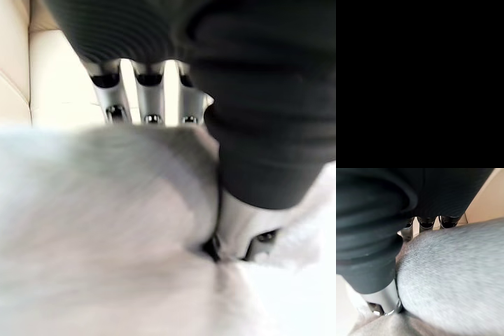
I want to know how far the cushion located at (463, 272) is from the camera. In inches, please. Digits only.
2.6
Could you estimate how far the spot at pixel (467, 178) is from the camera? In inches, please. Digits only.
2.3
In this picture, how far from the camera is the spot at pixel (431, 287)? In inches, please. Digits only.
2.9
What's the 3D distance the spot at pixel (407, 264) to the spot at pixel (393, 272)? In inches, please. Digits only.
0.5
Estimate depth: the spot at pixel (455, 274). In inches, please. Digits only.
2.7
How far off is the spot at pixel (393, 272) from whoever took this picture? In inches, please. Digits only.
2.9
